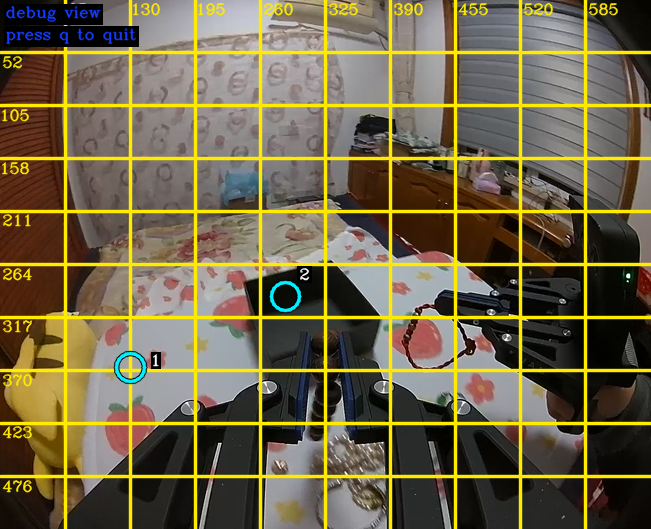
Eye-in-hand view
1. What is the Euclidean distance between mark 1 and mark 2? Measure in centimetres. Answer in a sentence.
Going straight from mark 1 to mark 2 covers 24.9 cm.
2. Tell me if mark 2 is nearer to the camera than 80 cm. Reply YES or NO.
YES
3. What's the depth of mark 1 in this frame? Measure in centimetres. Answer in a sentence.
The camera sees mark 1 at a depth of 24.5 cm.
